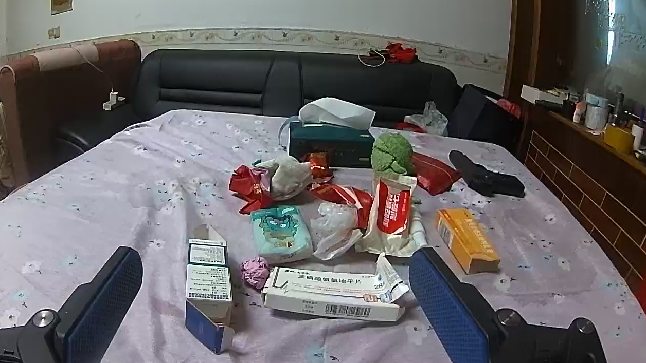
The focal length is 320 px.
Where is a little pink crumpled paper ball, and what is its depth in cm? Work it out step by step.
Pixel: (255, 270)
Endpoints: (247, 286), (262, 257)
Size in pixels = sqrt((262 - 247)^2 + (286 - 257)^2) = 33 px
Physical size ≈ 2.9 cm
Depth = focal length * physical size / size in pixels = 320 * 2.9 / 33 = 28.1 cm
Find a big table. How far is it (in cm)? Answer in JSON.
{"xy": [82, 206], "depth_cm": 35.9}
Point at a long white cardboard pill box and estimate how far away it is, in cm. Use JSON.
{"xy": [333, 294], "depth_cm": 24.1}
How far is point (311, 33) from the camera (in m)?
1.691
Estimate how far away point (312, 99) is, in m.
1.535
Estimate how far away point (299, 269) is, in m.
0.295
